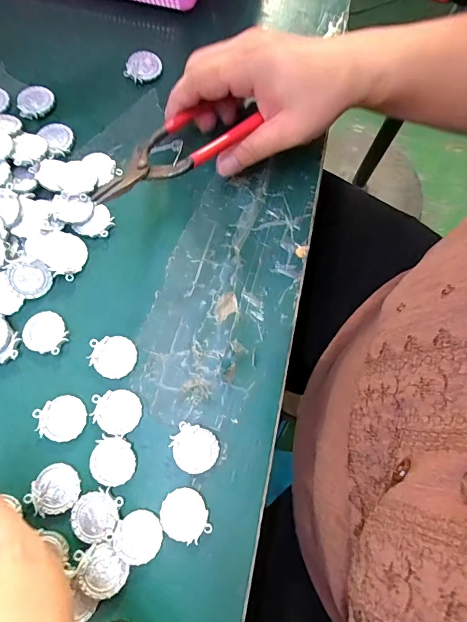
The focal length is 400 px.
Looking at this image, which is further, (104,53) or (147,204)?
(104,53)

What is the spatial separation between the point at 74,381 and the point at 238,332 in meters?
0.112

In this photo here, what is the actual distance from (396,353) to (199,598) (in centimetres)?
18.0

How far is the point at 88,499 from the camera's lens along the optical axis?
0.783ft

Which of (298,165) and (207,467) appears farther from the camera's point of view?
(298,165)

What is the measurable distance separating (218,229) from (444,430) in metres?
0.189

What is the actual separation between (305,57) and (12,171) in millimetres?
216

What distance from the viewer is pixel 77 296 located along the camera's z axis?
27.3cm

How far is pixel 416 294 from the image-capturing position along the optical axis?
0.226 m

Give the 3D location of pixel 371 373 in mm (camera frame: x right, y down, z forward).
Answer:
(82, 37, 236)

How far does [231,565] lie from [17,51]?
0.411 meters

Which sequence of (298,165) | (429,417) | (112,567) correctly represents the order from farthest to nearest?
(298,165), (112,567), (429,417)

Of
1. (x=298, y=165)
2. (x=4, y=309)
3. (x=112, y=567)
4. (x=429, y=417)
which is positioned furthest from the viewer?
(x=298, y=165)

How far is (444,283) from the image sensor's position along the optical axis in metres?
0.208

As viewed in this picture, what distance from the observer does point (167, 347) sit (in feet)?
0.872

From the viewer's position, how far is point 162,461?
9.71 inches

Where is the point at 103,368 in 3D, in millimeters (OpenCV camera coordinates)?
(-85, 37, 257)

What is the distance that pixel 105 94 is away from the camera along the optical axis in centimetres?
31.8

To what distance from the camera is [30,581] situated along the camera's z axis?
0.537 ft

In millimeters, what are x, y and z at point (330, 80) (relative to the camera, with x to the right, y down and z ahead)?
(59, -142, 243)

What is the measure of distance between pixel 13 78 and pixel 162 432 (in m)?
0.303

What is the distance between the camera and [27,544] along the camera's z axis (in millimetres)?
174
